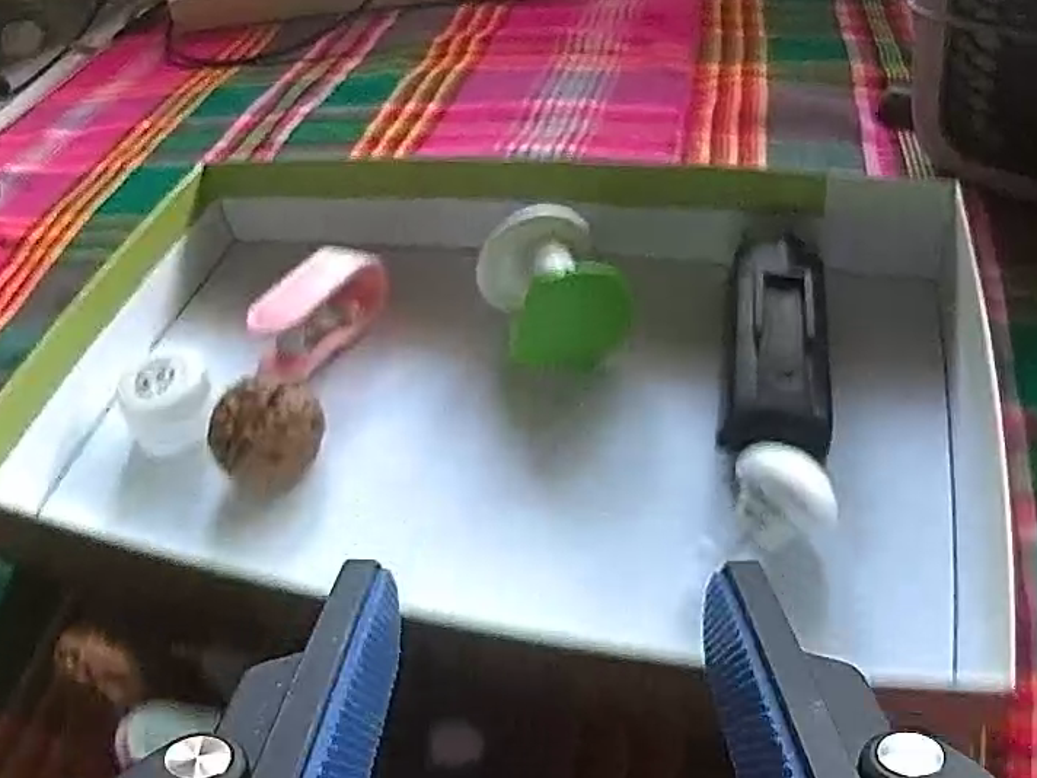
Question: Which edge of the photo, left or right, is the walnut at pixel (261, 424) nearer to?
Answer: Left.

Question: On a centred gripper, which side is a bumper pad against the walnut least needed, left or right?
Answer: Right.

